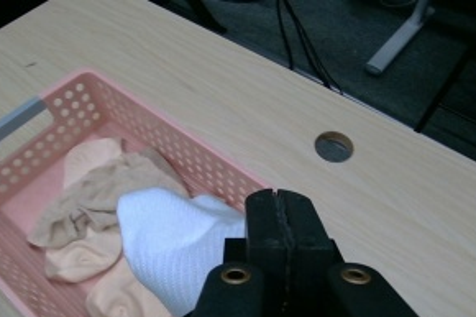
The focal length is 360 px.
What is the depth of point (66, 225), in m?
0.379
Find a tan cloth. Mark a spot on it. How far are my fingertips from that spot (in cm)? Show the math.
Where the fingertips would meet: pixel (272, 217), depth ≈ 11.2 cm
Tan cloth: pixel (138, 169), depth ≈ 40.4 cm
Ahead = object depth - fingertip depth = 40.4 - 11.2 = 29.2 cm
Right of the fingertips ≈ -12.8 cm
Down from the fingertips ≈ -3.7 cm
Total distance = sqrt(ahead^2 + right^2 + down^2) = sqrt(29.2^2 + (-12.8)^2 + (-3.7)^2) = 32.1 cm
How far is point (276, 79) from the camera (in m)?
0.509
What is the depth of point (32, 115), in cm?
38.3
